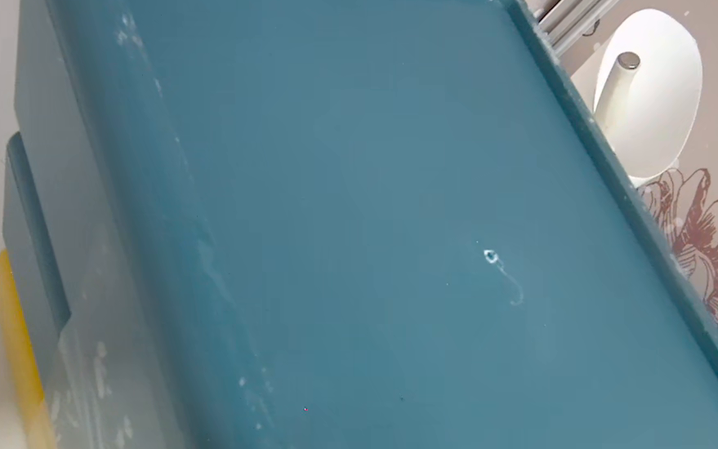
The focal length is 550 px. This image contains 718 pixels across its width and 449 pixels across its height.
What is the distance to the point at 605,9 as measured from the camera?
807 millimetres

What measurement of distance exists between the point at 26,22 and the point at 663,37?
0.557 meters

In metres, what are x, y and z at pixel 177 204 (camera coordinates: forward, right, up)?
(0.104, -0.035, 0.003)

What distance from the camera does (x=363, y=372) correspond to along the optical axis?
11.5 cm

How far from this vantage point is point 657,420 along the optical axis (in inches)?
6.60

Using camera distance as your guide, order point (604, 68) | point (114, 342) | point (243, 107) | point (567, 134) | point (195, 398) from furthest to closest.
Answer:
point (604, 68)
point (567, 134)
point (243, 107)
point (114, 342)
point (195, 398)

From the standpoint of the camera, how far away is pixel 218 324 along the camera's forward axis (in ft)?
0.307

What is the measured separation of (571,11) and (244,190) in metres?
0.824

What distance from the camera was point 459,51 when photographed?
7.94 inches

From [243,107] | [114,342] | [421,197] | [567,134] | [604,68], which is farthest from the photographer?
[604,68]

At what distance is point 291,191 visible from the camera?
128mm

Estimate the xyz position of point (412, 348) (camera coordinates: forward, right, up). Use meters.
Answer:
(0.126, 0.012, -0.027)

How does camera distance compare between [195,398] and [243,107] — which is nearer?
[195,398]

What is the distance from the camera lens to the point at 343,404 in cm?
10.8

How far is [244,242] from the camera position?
0.114m

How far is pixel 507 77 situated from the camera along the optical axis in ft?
0.697

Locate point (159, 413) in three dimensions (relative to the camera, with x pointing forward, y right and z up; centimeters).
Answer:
(9.5, -3.7, -3.2)

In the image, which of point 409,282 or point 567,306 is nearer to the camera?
point 409,282

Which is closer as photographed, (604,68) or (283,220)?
(283,220)

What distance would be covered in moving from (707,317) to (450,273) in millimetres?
117

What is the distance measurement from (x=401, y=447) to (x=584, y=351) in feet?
0.255

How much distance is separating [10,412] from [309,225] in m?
0.226
